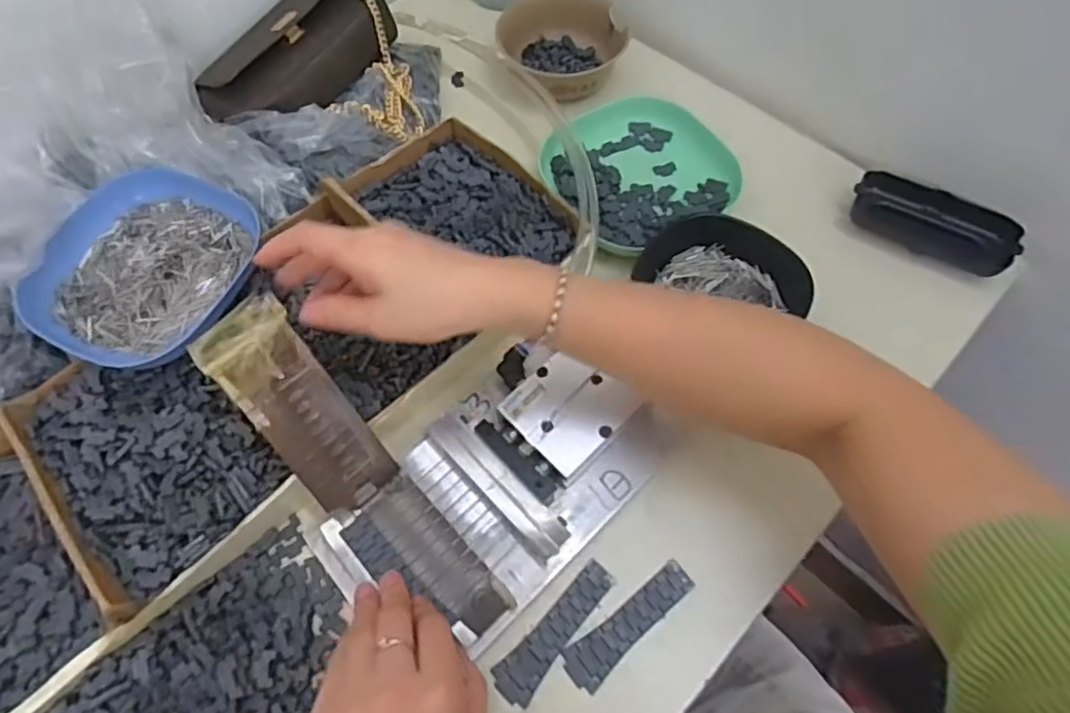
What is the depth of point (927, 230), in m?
0.486
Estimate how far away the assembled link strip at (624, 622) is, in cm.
38.7
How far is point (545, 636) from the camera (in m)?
0.387
